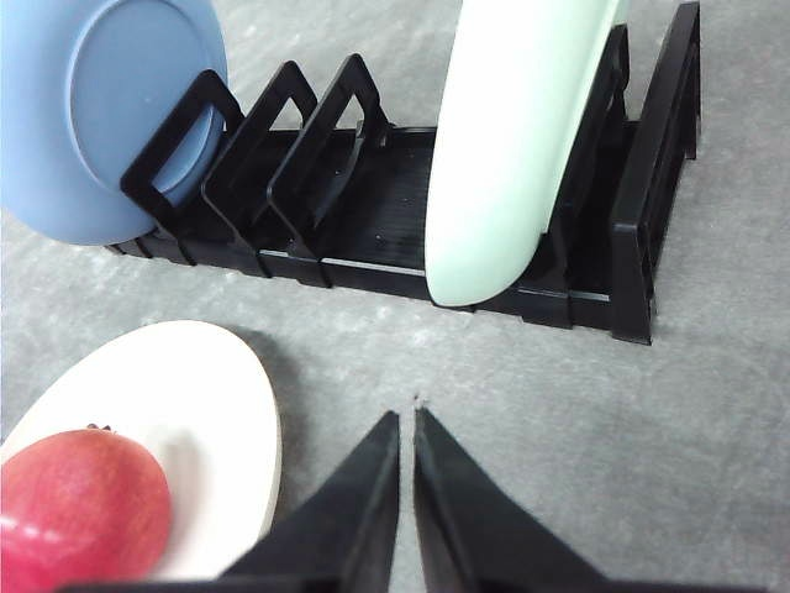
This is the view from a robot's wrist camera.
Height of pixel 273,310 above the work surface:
0 mm
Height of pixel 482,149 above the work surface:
136 mm
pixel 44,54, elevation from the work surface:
154 mm
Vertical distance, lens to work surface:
231 mm
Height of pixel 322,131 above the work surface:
69 mm
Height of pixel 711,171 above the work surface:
0 mm
